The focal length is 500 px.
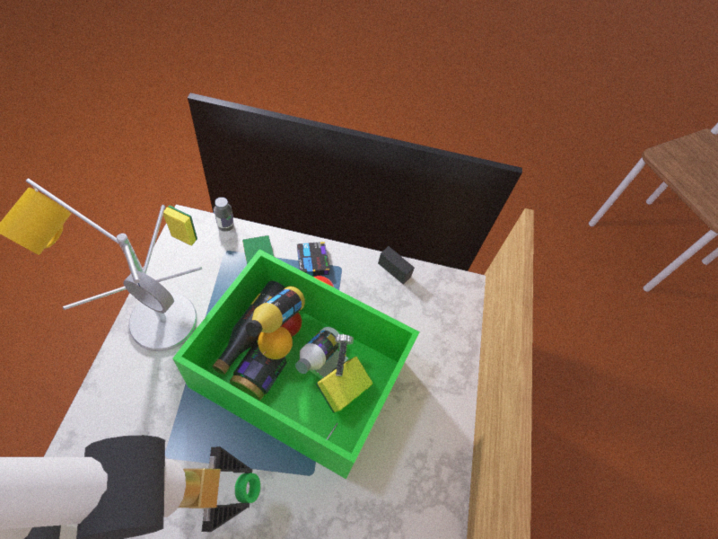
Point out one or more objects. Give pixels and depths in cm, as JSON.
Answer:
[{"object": "bolt", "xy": [343, 341], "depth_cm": 106.6}, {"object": "bottle", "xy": [318, 350], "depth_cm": 106.7}]

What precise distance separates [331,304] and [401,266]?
246 millimetres

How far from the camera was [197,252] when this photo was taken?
4.251 ft

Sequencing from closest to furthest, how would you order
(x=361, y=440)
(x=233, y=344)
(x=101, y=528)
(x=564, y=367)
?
(x=101, y=528)
(x=361, y=440)
(x=233, y=344)
(x=564, y=367)

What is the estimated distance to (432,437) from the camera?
110.9 cm

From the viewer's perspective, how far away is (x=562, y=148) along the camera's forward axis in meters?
2.62

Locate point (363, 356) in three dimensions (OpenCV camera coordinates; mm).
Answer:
(12, 207, 1190)

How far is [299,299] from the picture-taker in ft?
3.54

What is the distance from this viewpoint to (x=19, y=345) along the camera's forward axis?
5.797ft

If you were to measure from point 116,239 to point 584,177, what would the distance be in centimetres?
230.0

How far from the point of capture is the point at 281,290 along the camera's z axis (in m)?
1.13

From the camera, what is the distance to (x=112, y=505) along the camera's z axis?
0.60 meters

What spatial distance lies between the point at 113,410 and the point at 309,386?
1.374 feet

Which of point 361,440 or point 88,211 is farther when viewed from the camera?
point 88,211

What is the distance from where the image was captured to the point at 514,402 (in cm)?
91.4

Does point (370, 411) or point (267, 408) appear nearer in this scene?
point (267, 408)

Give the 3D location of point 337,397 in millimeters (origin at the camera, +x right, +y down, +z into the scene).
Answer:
(-44, 265, 1033)

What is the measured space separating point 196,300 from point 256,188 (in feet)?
1.58
